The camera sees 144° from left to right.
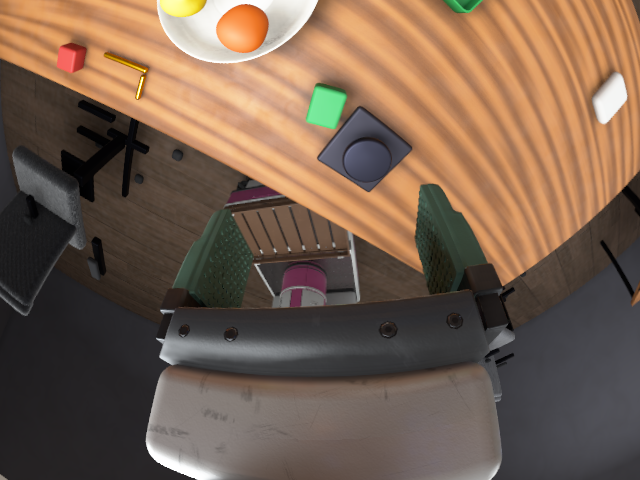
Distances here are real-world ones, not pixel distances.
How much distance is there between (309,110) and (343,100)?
0.04 meters

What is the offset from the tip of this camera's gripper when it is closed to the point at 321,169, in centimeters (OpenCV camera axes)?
(-0.1, -9.6, 23.6)

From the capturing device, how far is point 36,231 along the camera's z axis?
0.60 m

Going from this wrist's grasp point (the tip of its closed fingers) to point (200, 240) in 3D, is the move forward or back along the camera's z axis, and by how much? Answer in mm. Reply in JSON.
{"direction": "back", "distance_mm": 21}

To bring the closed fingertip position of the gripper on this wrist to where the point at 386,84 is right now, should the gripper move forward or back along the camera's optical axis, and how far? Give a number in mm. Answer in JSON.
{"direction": "forward", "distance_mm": 139}

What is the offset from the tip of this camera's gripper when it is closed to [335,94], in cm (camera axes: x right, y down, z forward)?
(1.5, -15.9, 12.8)

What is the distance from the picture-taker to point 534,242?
45.3 centimetres

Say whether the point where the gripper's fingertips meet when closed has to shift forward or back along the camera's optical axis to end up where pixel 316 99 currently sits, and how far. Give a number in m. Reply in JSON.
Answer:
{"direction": "forward", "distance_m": 0.133}

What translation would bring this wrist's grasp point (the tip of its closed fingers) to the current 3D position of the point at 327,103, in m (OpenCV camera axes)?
(0.006, -0.151, 0.137)

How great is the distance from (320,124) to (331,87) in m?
0.05

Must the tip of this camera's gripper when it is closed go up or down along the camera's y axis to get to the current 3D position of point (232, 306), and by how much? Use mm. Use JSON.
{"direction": "down", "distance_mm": 41}

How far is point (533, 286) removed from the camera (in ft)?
6.22

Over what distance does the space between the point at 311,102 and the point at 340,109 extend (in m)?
0.04

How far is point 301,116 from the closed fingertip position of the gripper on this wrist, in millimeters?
237

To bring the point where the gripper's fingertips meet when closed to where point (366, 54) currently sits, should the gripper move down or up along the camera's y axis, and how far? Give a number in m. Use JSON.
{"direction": "up", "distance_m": 0.213}

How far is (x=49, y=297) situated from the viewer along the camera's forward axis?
1.86m

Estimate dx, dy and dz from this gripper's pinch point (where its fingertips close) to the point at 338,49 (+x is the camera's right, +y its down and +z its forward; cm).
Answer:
(1.9, -21.7, 11.1)

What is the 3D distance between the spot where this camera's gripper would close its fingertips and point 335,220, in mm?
308

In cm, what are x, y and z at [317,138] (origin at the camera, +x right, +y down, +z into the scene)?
(-0.3, -13.9, 33.1)

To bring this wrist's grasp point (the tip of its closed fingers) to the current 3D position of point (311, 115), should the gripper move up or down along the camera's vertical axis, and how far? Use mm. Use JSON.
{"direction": "up", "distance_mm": 140}
